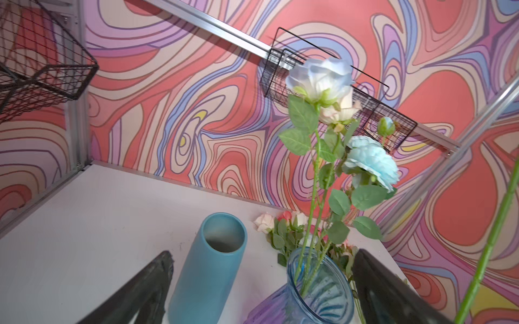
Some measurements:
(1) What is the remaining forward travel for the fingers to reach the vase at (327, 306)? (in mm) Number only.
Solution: 84
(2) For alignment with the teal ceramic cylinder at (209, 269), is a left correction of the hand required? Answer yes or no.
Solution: Yes.
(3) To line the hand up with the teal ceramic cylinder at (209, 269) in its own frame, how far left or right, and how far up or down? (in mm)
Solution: 67 to the left; 145 down
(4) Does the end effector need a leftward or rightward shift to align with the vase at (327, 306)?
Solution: right
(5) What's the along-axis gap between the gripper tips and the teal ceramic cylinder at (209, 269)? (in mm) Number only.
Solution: 94
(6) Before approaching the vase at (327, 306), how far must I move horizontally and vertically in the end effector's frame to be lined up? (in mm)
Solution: 98 to the right; 211 down
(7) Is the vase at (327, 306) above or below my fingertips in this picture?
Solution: Below.
